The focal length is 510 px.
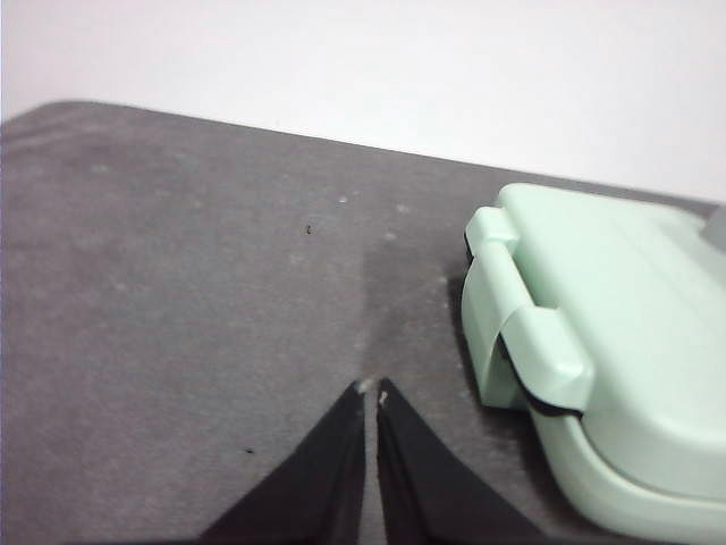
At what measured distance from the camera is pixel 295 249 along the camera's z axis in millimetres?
431

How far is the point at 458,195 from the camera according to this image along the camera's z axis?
1.974 ft

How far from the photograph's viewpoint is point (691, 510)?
0.212 metres

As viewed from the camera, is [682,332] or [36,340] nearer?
[682,332]

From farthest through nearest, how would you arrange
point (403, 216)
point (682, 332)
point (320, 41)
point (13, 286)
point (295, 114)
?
point (295, 114) → point (320, 41) → point (403, 216) → point (13, 286) → point (682, 332)

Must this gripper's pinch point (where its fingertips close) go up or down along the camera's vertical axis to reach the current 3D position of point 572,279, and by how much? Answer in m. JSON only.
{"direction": "up", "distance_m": 0.026}

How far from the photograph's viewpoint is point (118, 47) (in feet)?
2.079

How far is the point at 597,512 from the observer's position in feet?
0.736

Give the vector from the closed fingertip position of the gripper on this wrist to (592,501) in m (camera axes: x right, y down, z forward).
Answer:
(0.094, 0.068, 0.099)

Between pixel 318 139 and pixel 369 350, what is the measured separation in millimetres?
436

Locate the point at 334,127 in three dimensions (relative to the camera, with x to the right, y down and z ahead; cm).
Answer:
(-5.1, -19.6, 69.4)

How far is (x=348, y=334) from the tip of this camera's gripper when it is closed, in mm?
223

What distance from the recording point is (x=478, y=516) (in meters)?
0.070

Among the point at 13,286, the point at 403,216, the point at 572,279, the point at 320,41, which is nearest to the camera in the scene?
the point at 572,279

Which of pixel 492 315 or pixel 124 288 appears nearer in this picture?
pixel 492 315

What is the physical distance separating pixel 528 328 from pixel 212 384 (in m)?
0.172

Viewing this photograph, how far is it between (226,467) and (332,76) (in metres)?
0.537

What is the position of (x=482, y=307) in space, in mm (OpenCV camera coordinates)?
(66, 20, 306)

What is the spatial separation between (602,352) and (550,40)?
21.19 inches

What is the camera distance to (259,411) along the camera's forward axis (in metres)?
0.277

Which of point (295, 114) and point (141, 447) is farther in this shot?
point (295, 114)

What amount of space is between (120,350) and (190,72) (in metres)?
0.471

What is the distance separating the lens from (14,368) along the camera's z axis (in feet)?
0.893

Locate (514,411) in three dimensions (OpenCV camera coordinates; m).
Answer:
(0.086, 0.083, 0.310)

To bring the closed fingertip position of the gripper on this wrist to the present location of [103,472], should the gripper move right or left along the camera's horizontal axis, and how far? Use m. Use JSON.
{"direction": "left", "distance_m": 0.121}

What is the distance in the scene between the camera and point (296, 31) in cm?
62.9

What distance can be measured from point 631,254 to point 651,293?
46 millimetres
